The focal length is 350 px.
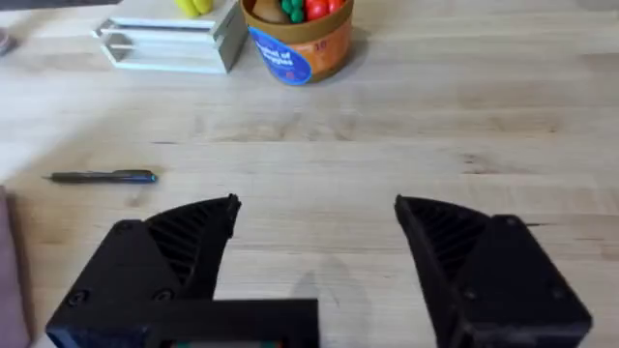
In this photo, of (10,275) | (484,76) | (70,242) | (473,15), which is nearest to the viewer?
(10,275)

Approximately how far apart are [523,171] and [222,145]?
1.132 feet

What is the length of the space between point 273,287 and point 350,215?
10.7cm

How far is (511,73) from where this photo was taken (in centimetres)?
45.8

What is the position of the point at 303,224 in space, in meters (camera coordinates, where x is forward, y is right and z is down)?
(0.373, -0.011, 0.059)

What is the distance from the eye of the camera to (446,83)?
46.0 centimetres

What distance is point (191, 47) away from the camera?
19.95 inches

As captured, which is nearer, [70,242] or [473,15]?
[70,242]

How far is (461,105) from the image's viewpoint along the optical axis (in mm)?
438

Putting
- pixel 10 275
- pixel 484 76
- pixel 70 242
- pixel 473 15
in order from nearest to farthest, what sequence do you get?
1. pixel 10 275
2. pixel 70 242
3. pixel 484 76
4. pixel 473 15

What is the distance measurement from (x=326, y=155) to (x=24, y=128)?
42.4 centimetres

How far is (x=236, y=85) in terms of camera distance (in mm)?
493

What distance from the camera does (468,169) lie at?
0.389 m

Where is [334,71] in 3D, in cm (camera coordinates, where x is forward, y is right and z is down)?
(48.0, 2.8, -13.3)

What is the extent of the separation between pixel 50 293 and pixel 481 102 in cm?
52.7

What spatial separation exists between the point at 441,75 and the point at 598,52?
0.206 metres

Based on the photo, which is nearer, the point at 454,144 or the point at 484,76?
the point at 454,144

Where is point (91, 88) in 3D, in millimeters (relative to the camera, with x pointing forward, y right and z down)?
(517, -325, -118)

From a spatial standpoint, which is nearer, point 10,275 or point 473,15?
point 10,275

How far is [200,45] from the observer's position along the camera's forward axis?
0.498m

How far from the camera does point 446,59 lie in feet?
1.587

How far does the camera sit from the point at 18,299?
34.9 centimetres

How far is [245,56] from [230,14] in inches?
2.32
